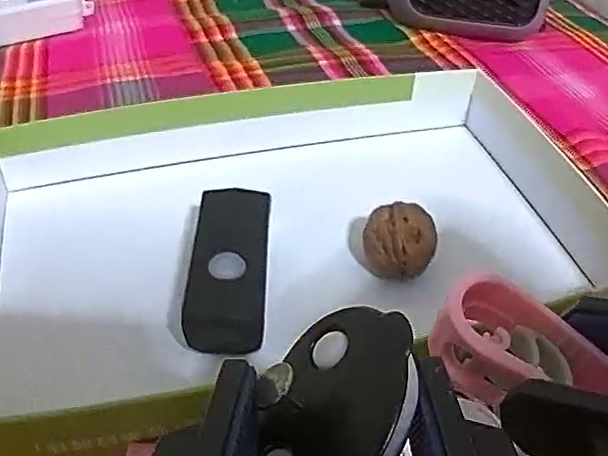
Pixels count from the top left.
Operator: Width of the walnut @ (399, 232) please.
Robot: About 1.1 inches
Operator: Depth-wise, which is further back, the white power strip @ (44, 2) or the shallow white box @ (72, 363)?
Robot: The white power strip
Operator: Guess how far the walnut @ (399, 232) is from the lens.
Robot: About 9.0 inches
